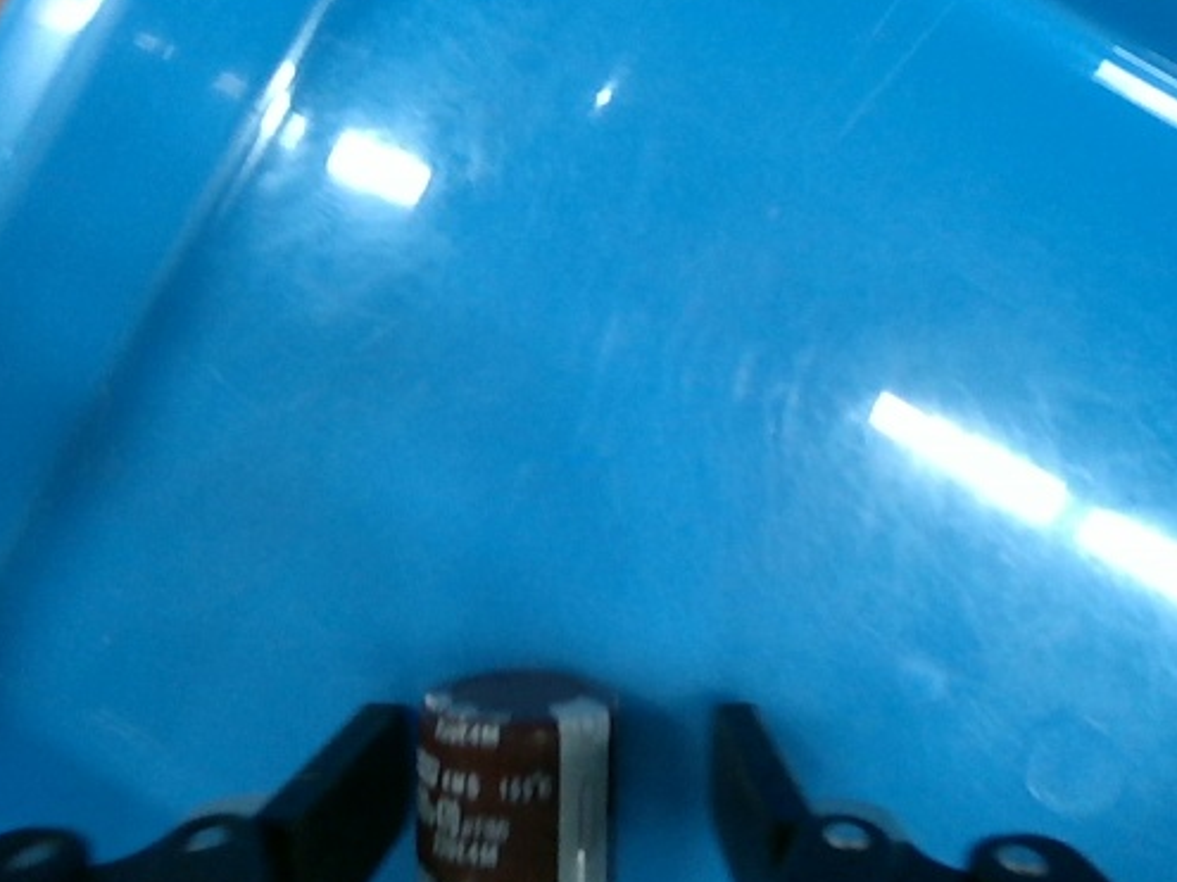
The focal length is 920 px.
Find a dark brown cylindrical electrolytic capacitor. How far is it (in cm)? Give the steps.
Pixel: (517, 871)
Opposite edges: (419, 830), (609, 830)
Size in the image = 609 - 419 = 190 px
Real size ≈ 2.6 cm
Depth = focal length × real size / size in the image = 920 × 2.6 / 190 = 12.6 cm
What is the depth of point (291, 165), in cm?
15.0
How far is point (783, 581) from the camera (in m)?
0.149
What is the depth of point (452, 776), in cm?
12.0
